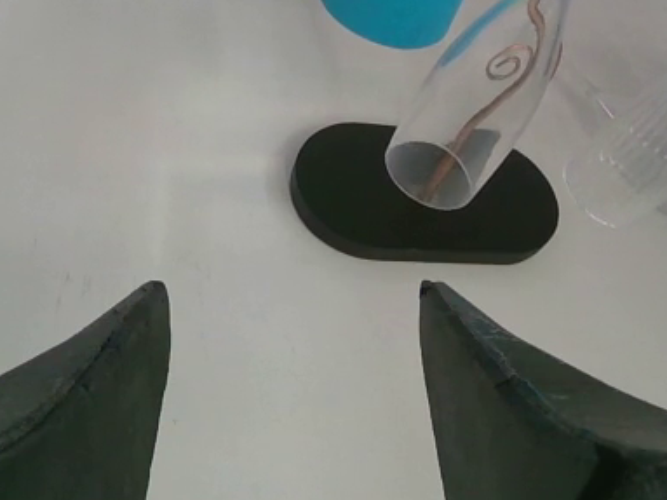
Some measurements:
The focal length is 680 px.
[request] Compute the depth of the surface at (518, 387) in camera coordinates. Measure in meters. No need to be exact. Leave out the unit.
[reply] 0.09
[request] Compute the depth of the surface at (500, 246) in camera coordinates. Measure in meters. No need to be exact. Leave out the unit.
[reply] 0.52
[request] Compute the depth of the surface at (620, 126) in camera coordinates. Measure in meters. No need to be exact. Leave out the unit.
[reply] 0.66
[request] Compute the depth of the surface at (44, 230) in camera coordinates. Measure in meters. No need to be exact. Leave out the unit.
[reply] 0.44
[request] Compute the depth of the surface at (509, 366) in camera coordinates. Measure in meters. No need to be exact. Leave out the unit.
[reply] 0.10
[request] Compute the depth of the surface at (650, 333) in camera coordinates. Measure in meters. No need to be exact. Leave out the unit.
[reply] 0.53
